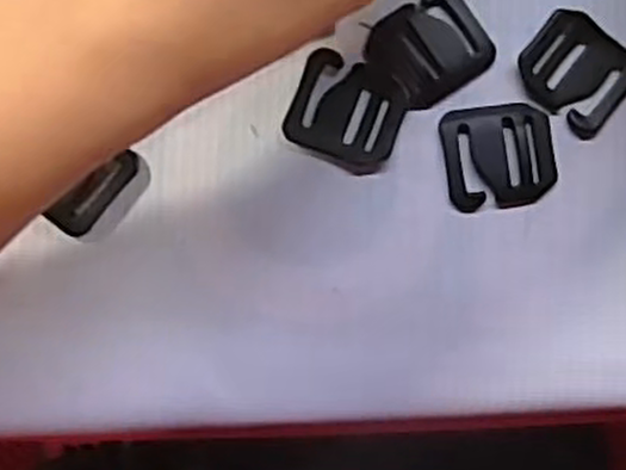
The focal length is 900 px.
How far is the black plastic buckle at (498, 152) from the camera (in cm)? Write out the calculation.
Endpoints: (443, 158), (555, 158)
Actual span ≈ 3.5 cm
Span in the image = 555 − 443 = 112 px
Depth = focal length × actual span ÷ span in the image = 900 × 3.5 ÷ 112 = 28.1 cm
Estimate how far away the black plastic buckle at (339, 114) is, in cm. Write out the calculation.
Endpoints: (294, 93), (398, 138)
Actual span ≈ 3.5 cm
Span in the image = √((398 − 294)² + (138 − 93)²) = 113 px
Depth = focal length × actual span ÷ span in the image = 900 × 3.5 ÷ 113 = 27.9 cm
